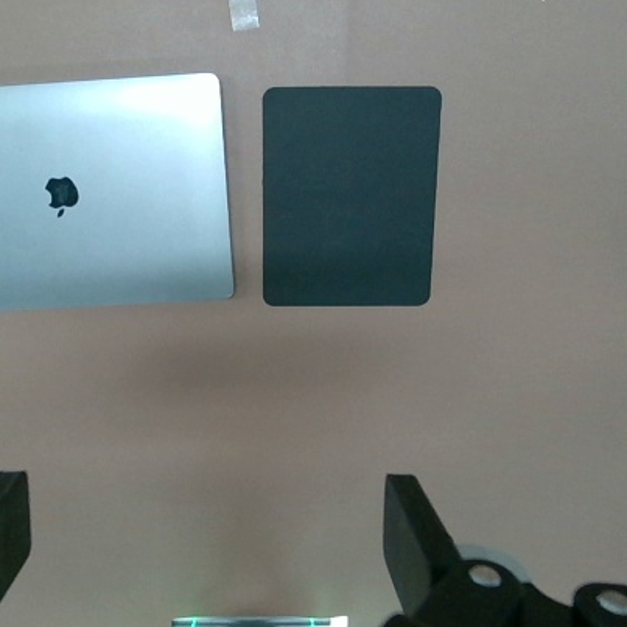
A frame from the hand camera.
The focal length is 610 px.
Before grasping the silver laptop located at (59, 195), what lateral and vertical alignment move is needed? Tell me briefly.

Move the gripper 0.163 m to the left and 0.088 m up.

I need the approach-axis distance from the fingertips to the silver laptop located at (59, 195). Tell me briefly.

0.405 m or so.

